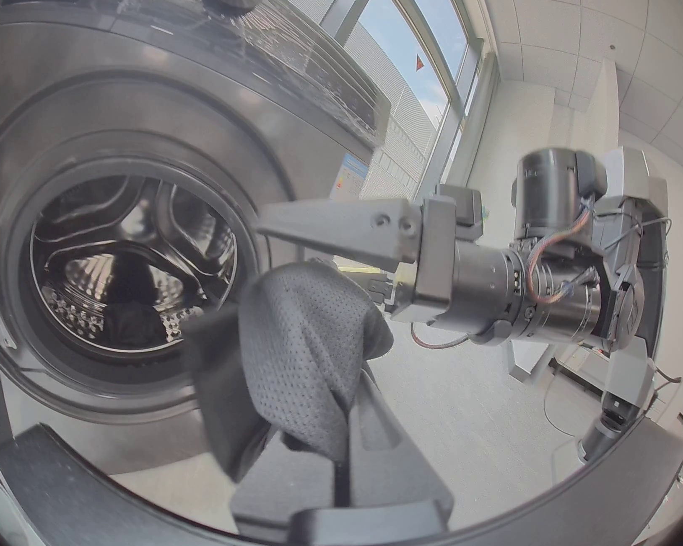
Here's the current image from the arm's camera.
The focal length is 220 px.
nearer to lens (pixel [530, 202] / pixel [338, 89]) = pixel [530, 202]
pixel [470, 369] compared to pixel [447, 277], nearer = pixel [447, 277]
3D distance between pixel [447, 277] and pixel [476, 328] (cm) = 5.8
nearest pick (pixel [499, 302], pixel [470, 159]) = pixel [499, 302]
pixel [476, 328] camera depth (cm) = 11.3
est. distance pixel [530, 202] to pixel [470, 159] (cm) = 230.1
straight-line distance pixel [470, 369] to pixel [338, 89] (cm) = 164.4
